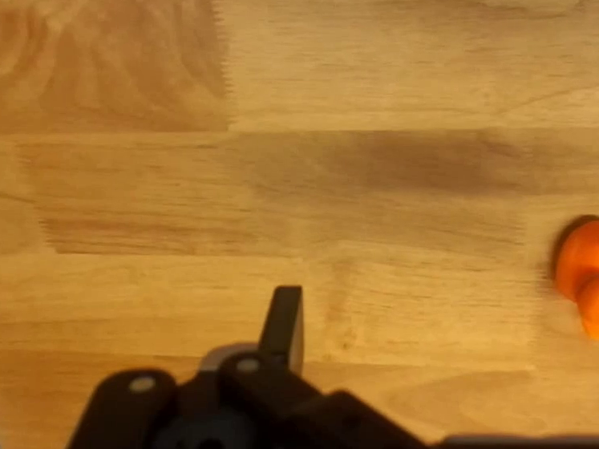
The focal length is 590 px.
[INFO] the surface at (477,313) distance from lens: 33.9 cm
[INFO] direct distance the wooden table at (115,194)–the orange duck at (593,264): 26.7 cm
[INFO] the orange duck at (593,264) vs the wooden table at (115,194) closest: The orange duck
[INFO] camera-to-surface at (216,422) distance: 11.2 cm
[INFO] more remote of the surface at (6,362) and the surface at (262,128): The surface at (6,362)
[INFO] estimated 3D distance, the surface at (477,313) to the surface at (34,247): 27.7 cm
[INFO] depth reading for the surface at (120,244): 37.1 cm
